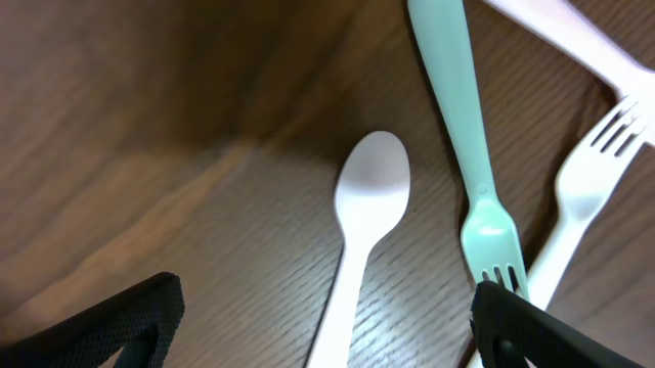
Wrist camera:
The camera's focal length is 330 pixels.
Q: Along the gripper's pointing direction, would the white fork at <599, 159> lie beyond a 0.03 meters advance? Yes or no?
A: yes
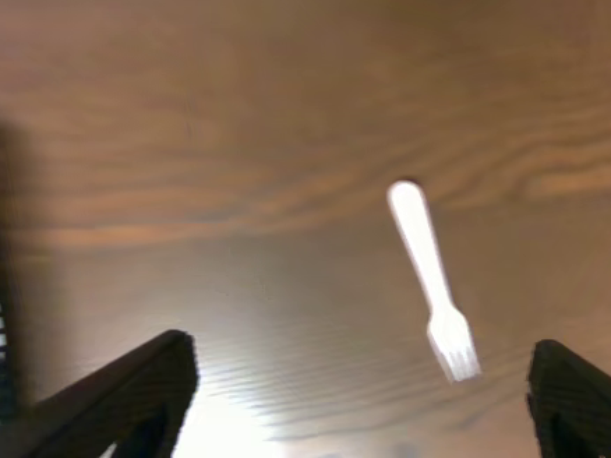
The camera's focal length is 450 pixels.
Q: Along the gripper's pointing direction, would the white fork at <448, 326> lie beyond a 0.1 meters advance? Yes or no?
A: yes
